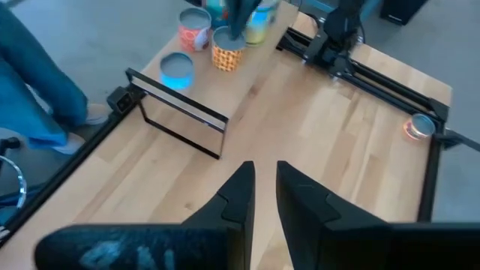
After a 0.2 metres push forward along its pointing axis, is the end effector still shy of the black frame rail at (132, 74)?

yes

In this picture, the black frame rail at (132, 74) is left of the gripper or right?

left

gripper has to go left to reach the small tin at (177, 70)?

yes

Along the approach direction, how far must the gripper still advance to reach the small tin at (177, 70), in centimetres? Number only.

35.6

